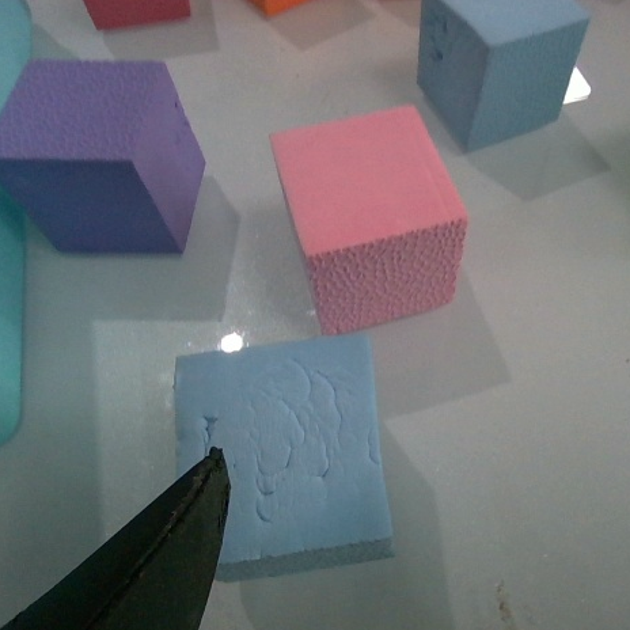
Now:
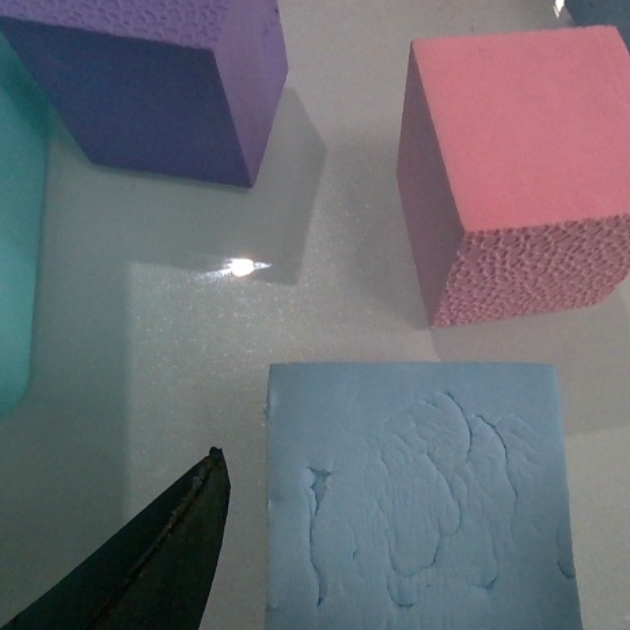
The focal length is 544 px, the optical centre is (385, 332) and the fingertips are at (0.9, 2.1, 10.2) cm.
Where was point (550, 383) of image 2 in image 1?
[364, 344]
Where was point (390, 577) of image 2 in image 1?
[258, 477]
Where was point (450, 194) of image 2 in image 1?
[296, 233]
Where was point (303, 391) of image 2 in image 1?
[198, 370]
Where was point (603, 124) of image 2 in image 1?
[403, 171]
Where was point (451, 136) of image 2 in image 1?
[296, 194]
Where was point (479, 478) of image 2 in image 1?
[317, 410]
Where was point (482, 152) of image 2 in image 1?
[317, 202]
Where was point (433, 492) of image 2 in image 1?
[286, 422]
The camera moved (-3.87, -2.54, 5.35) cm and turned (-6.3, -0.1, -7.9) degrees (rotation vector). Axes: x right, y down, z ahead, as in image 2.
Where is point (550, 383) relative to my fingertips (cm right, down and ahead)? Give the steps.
Match in image 1: (364, 344)
Lens distortion: small
Corrected for the turn = (364, 344) rotated by (6.3, 0.1, 7.9) degrees = (368, 281)
Shift in x = 368 - 550 = -182 px
Pixels from centre = 368 - 385 = -17 px
Depth = (focal length * move right - pixels from centre * move ahead) / shift = (544 * (-3.87) - (-17) * 5.35) / (-182) = (-2105.28 - (-90.95)) / (-182) = -2014.33 / (-182) = 11.1 cm
Right of the camera = (x - centre x) * depth / focal length = (550 - 385) * 11.1 / 544 = 3.4 cm
Down from the camera = (y - centre y) * depth / focal length = (383 - 332) * 11.1 / 544 = 1.0 cm
From the fingertips = (right, down, depth) - fingertips = (3.4, 1.0, 11.1) - (0.9, 2.1, 10.2) = (2.5, -1.1, 0.9) cm
Between the fingers? maybe
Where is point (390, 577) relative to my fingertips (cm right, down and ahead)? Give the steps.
Match in image 1: (258, 477)
Lens distortion: small
Corrected for the turn = (258, 477) rotated by (6.3, 0.1, 7.9) degrees = (247, 396)
Shift in y = 396 - 577 = -181 px
Pixels from centre = 396 - 332 = 64 px
Depth = (focal length * move down - pixels from centre * move ahead) / shift = (544 * (-2.54) - 64 * 5.35) / (-181) = (-1381.76 - 342.4) / (-181) = -1724.16 / (-181) = 9.5 cm
Right of the camera = (x - centre x) * depth / focal length = (390 - 385) * 9.5 / 544 = 0.1 cm
Down from the camera = (y - centre y) * depth / focal length = (577 - 332) * 9.5 / 544 = 4.3 cm
From the fingertips = (right, down, depth) - fingertips = (0.1, 4.3, 9.5) - (0.9, 2.1, 10.2) = (-0.8, 2.2, -0.7) cm
Between the fingers? maybe
